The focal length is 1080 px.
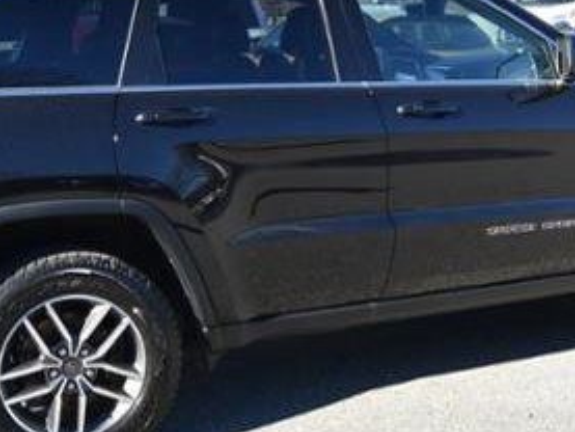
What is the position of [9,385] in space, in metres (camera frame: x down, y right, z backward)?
(0.59, -0.97, -3.80)

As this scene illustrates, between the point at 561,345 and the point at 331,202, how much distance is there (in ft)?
5.35

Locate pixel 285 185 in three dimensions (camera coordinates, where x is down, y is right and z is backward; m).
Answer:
(-0.11, -0.01, -3.97)

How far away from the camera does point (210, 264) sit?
3.92 metres

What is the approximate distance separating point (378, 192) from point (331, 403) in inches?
36.1

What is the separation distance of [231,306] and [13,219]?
0.86 metres

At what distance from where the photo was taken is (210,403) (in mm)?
4483

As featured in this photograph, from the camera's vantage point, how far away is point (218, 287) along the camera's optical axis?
396 centimetres

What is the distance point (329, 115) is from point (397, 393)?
1238mm

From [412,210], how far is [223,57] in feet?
3.10

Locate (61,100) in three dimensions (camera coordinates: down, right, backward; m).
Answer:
(-0.40, -0.79, -3.75)

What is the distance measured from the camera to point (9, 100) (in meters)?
3.71

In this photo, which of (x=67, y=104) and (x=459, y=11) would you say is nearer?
(x=67, y=104)

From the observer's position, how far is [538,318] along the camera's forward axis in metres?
5.46

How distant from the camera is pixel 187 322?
414 cm

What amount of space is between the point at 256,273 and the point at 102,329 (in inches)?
23.2

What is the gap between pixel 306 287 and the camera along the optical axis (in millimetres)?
4107

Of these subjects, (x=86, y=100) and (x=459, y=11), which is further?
(x=459, y=11)

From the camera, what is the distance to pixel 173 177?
12.5ft

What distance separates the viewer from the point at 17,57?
378 cm
